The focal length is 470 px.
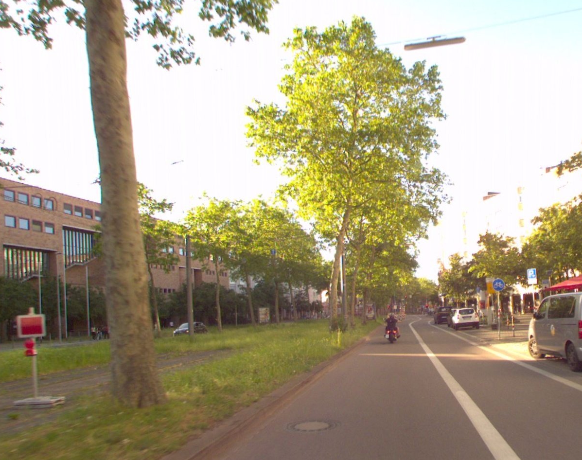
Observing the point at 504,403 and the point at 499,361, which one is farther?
the point at 499,361

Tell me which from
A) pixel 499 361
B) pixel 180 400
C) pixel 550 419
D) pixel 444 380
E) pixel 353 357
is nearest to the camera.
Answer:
pixel 550 419

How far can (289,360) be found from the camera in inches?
509

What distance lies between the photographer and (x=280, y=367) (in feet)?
37.6

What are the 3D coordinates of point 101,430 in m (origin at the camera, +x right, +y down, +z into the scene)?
(-2.12, 2.31, 5.77)

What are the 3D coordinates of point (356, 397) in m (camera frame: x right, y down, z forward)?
(1.20, 2.98, 8.18)

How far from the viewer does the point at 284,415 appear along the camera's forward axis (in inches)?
273

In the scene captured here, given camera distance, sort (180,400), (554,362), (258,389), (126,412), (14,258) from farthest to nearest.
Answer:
(14,258), (554,362), (258,389), (180,400), (126,412)

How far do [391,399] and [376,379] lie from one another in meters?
2.74

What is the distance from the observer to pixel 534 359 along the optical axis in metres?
12.8

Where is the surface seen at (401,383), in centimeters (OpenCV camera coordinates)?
(237, 323, 952)

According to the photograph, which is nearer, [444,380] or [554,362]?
[444,380]

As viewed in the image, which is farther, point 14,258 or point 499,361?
point 14,258

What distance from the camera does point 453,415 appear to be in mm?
6186

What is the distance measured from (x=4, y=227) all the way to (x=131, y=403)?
71371mm

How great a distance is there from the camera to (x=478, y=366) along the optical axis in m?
12.0

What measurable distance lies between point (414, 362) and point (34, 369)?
513 inches

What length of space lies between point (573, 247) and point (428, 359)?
9.68m

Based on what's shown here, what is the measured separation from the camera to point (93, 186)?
728 centimetres

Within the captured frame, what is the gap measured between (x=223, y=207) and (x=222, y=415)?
3732 cm

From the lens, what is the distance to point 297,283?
72.6 meters

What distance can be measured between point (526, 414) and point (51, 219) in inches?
3103

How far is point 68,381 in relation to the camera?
15.1m
